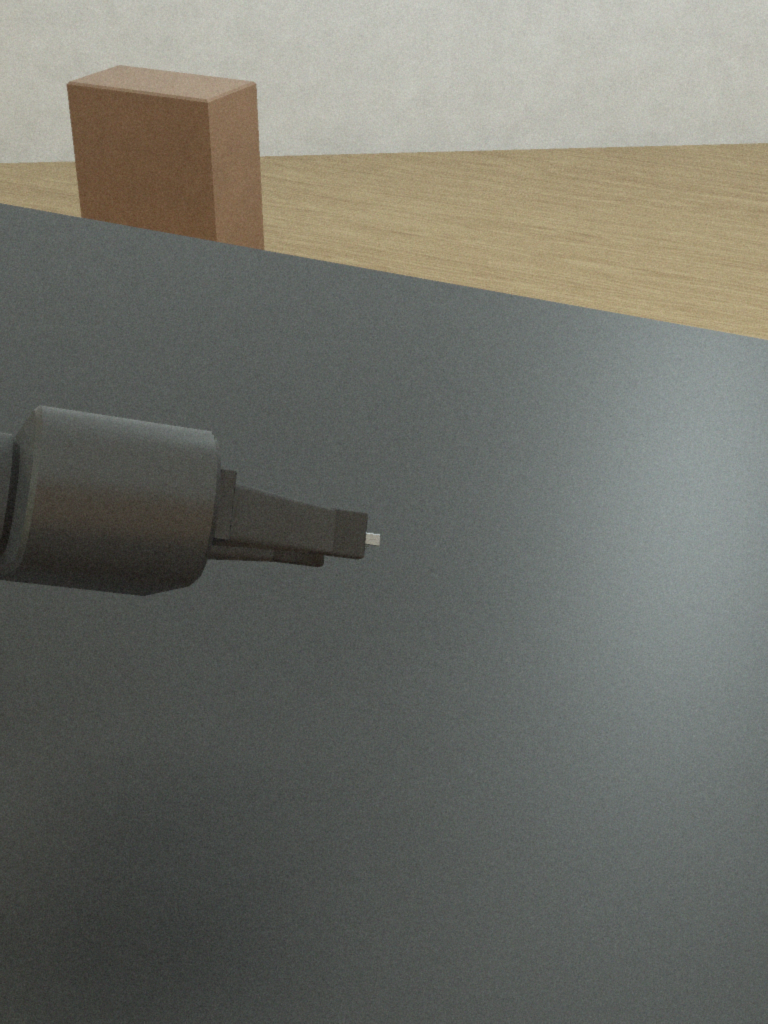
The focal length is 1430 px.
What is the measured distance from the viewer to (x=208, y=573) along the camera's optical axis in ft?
2.348

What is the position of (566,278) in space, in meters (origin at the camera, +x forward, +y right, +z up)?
(2.945, 0.376, 0.481)

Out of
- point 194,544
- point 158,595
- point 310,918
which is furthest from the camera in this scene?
point 158,595

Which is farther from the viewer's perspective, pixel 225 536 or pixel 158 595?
pixel 158 595

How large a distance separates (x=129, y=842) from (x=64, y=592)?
18.6 centimetres

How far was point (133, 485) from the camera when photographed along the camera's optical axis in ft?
1.535

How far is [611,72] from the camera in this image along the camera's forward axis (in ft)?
12.162

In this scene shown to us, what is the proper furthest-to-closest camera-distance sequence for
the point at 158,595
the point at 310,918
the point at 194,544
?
the point at 158,595 → the point at 310,918 → the point at 194,544

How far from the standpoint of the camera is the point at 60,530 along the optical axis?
0.463m

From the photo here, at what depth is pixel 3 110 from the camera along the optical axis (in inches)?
142.98

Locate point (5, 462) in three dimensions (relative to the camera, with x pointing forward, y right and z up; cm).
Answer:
(50.2, -13.3, 1.7)

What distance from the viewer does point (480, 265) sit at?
118.68 inches

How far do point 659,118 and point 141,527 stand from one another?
3.561 meters

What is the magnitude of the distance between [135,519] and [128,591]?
0.096 metres

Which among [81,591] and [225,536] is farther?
[81,591]

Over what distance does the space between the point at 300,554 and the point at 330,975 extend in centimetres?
16.9

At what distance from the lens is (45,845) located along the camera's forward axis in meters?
0.546

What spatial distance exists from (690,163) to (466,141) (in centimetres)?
58.4

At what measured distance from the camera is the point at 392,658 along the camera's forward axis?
25.65 inches

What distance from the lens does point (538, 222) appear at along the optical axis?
10.696 feet

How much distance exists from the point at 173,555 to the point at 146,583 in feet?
0.098

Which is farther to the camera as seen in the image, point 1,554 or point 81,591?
point 81,591

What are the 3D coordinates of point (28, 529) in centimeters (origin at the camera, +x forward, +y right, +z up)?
(46.0, -11.5, -0.6)
